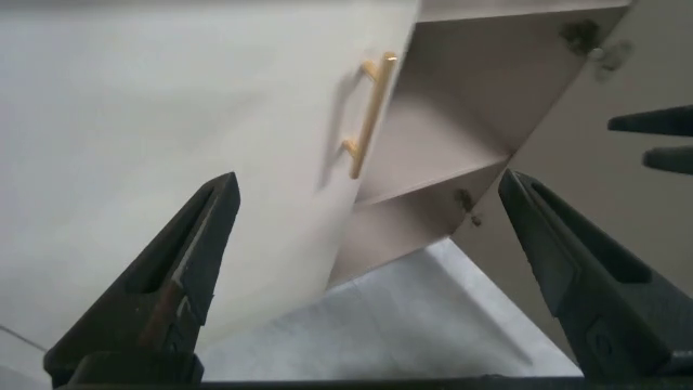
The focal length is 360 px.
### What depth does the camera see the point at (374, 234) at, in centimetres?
Roughly 84.5 centimetres.

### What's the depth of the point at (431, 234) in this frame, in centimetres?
Roughly 89.0 centimetres.

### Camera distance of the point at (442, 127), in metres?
Roughly 0.717 metres.

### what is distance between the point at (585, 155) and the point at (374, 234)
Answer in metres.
Roughly 0.453 metres.

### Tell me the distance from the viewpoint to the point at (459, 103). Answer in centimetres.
Roughly 77.8 centimetres.

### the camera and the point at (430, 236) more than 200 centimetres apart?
No.

